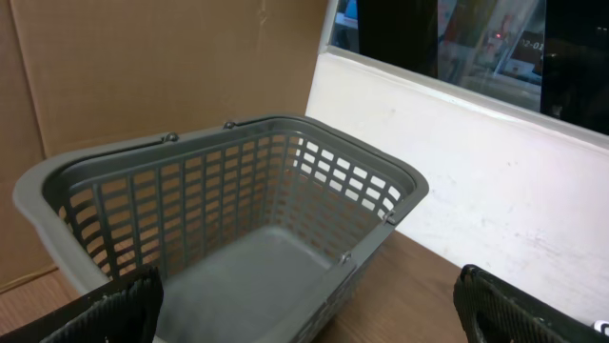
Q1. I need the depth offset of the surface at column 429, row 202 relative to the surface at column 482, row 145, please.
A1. by 4.0 inches

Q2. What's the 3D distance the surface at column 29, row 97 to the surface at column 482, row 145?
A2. I'd say 29.9 inches.

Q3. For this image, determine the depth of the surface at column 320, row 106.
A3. Approximately 33.3 inches.

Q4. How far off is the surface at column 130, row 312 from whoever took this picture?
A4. The depth is 3.2 inches.

